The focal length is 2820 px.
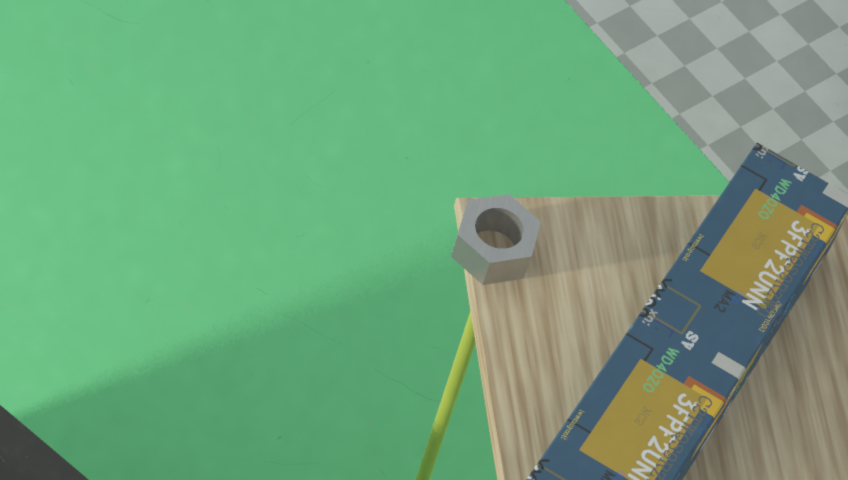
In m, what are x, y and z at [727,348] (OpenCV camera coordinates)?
(0.122, 0.043, 1.130)

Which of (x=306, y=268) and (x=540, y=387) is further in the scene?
(x=306, y=268)

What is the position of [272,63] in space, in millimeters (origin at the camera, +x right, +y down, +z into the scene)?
(-85, -99, 1583)

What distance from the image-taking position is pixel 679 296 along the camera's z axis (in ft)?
3.743

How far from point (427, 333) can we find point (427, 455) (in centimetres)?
16.5

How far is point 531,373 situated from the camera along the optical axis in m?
1.158

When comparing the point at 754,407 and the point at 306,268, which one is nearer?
the point at 754,407

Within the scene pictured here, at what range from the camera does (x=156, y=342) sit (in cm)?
146.7

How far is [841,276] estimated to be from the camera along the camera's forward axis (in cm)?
121.2

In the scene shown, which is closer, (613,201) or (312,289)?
(613,201)

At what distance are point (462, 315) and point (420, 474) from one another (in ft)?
0.554

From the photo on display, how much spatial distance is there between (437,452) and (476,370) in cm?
15.6

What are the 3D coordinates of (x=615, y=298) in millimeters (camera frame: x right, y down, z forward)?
(81, 25, 1186)

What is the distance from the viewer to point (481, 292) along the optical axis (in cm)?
117.7

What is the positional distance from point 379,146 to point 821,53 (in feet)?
3.249

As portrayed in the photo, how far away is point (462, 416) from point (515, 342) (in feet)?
1.021

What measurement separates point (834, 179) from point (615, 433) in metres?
1.331

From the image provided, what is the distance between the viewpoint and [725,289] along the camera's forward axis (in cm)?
114.7

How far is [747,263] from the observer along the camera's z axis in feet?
3.792

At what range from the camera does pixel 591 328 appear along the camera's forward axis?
3.857ft

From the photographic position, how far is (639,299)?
1.188 metres
